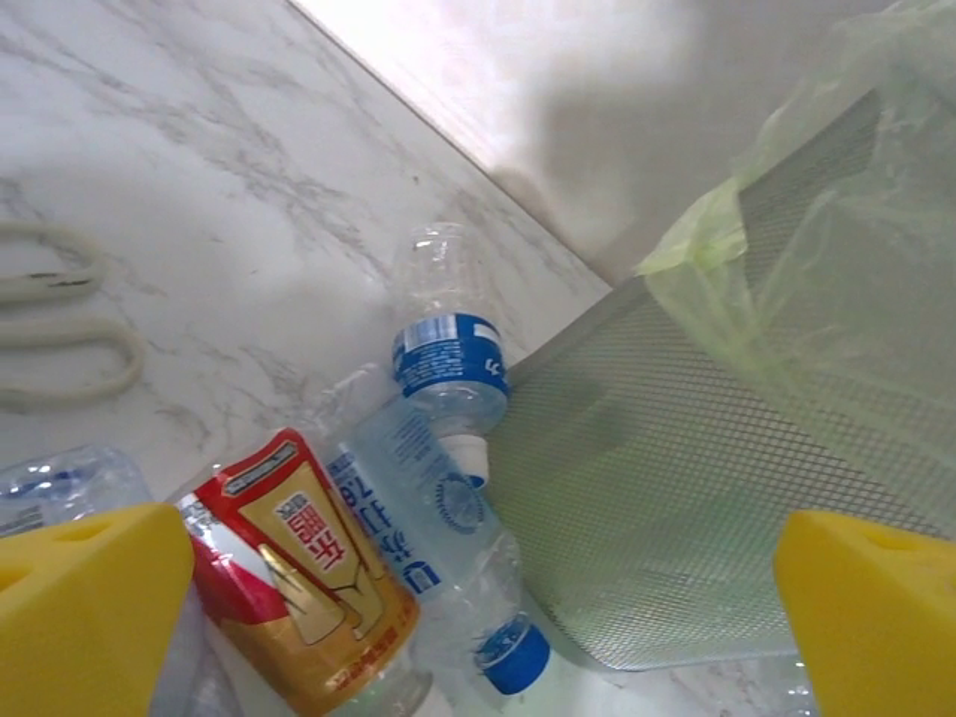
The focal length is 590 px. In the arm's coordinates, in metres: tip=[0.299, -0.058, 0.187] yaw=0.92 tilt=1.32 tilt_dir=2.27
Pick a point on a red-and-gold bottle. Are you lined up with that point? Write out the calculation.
Red-and-gold bottle: at (306, 583)
Going straight down, the gripper lands at: (183, 673)
Offset right in the image ≈ 0.028 m
Offset up in the image ≈ 0.031 m
Image right, in the arm's axes = (cos(yaw), sin(yaw)) = (cos(0.92), sin(0.92)) = (0.606, 0.796)
Image up, in the arm's axes = (-sin(yaw), cos(yaw)) = (-0.796, 0.606)
Move = offset right · image right + offset up · image up = 0.028 · (0.606, 0.796) + 0.031 · (-0.796, 0.606) = (-0.008, 0.041) m
Target = tip + move = (0.299, -0.058) + (-0.008, 0.041) = (0.291, -0.017) m
Length of the move = √((-0.008)² + 0.041²) = 0.042 m
Lined up (within 0.02 m)? 0.042 ≥ 0.02, so no
